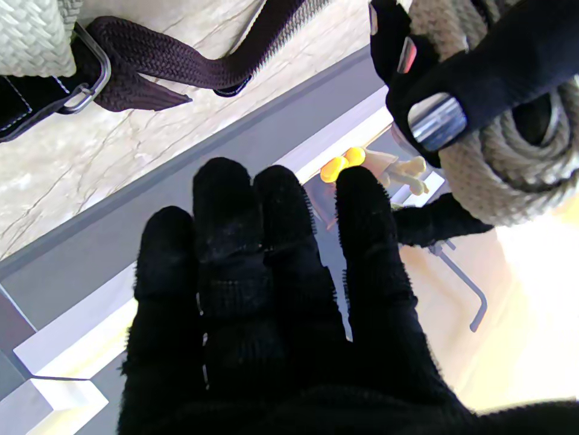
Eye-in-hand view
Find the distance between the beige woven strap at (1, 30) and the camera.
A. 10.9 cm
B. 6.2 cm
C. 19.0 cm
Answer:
A. 10.9 cm
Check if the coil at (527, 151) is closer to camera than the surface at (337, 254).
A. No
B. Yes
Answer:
B. Yes
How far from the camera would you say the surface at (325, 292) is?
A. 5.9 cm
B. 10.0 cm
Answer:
B. 10.0 cm
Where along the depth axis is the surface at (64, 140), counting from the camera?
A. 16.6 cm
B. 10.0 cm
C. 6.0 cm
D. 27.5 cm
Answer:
D. 27.5 cm
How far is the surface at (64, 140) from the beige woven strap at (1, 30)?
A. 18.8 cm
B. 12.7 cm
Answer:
A. 18.8 cm
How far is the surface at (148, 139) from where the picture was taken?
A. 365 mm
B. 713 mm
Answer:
A. 365 mm
